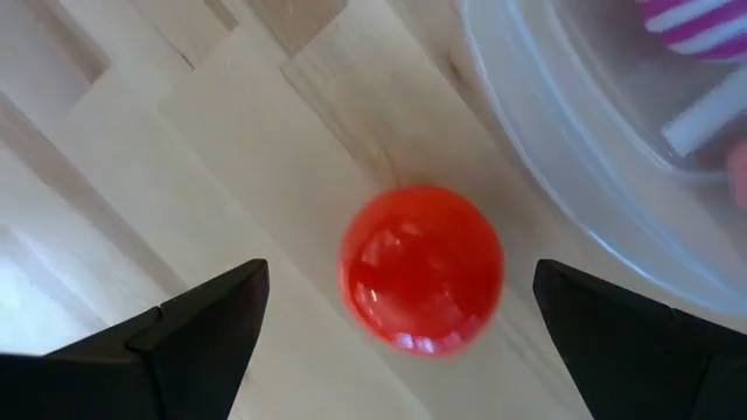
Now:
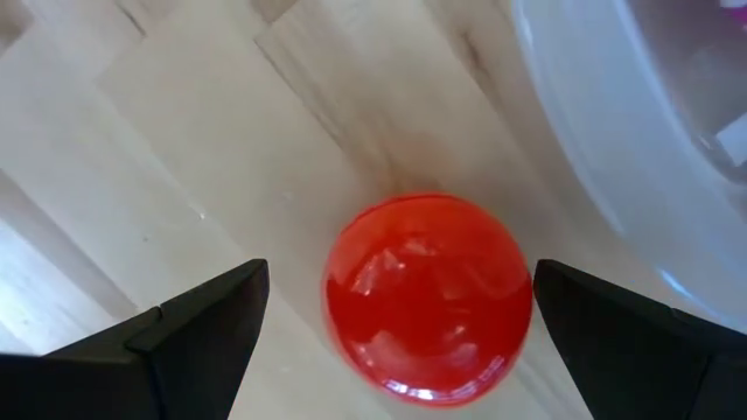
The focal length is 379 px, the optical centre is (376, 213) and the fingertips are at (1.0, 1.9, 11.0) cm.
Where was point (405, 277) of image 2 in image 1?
[402, 251]
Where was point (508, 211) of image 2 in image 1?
[486, 197]
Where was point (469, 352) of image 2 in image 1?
[451, 311]
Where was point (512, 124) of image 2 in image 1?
[488, 125]
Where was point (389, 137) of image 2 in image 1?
[388, 141]
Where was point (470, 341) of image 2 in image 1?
[454, 303]
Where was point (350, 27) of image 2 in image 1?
[355, 55]
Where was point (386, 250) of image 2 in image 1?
[387, 231]
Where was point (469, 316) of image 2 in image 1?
[453, 282]
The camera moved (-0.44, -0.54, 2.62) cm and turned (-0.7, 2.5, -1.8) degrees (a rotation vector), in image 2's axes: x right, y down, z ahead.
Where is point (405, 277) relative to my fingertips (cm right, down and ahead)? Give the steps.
In image 1: (402, 251)
Lens distortion: small
Corrected for the turn = (402, 251) rotated by (0.7, -2.5, 1.8) degrees = (384, 247)
Parallax in y = 247 − 277 = -30 px
Pixels from centre = 247 − 213 = 34 px
Depth = (focal length × move down − pixels from centre × move ahead) ÷ parallax = (379 × (-0.54) − 34 × 2.62) ÷ (-30) = (-204.66 − 89.08) ÷ (-30) = -293.74 ÷ (-30) = 9.8 cm
Right of the camera = (x − centre x) × depth ÷ focal length = (405 − 376) × 9.8 ÷ 379 = 0.7 cm
Down from the camera = (y − centre y) × depth ÷ focal length = (277 − 213) × 9.8 ÷ 379 = 1.7 cm
From the fingertips = (right, down, depth) − fingertips = (0.7, 1.7, 9.8) − (1.0, 1.9, 11.0) = (-0.3, -0.2, -1.2) cm
If I closed now, would that point be between the fingertips? yes
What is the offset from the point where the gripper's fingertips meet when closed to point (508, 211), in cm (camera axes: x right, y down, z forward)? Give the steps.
In image 1: (486, 197)
Lens distortion: small
Corrected for the turn = (486, 197) rotated by (0.7, -2.5, 1.8) degrees = (469, 196)
Parallax in x = 469 − 508 = -39 px
Pixels from centre = 469 − 376 = 93 px
Depth = (focal length × move right − pixels from centre × move ahead) ÷ parallax = (379 × (-0.44) − 93 × 2.62) ÷ (-39) = (-166.76 − 243.66) ÷ (-39) = -410.42 ÷ (-39) = 10.5 cm
Right of the camera = (x − centre x) × depth ÷ focal length = (508 − 376) × 10.5 ÷ 379 = 3.7 cm
Down from the camera = (y − centre y) × depth ÷ focal length = (211 − 213) × 10.5 ÷ 379 = -0.1 cm
From the fingertips = (right, down, depth) − fingertips = (3.7, -0.1, 10.5) − (1.0, 1.9, 11.0) = (2.7, -2.0, -0.5) cm
If I closed now, would that point be between the fingertips? no
